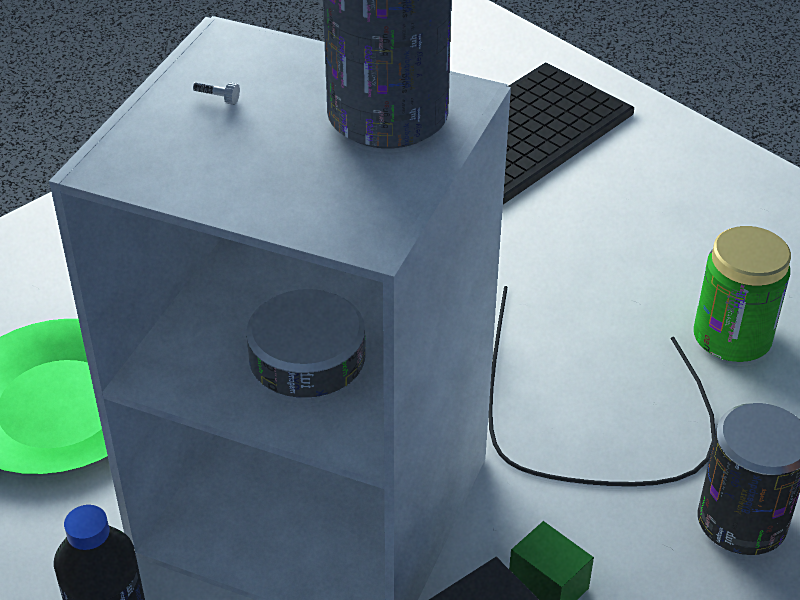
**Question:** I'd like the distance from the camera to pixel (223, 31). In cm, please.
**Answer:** 100.0cm

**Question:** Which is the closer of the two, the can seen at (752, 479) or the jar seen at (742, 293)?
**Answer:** The can

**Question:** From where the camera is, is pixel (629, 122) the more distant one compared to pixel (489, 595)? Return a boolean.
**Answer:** True

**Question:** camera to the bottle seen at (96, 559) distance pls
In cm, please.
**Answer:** 99.2cm

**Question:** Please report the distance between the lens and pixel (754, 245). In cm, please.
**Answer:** 124.9cm

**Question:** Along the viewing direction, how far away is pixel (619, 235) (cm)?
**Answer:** 143.1cm

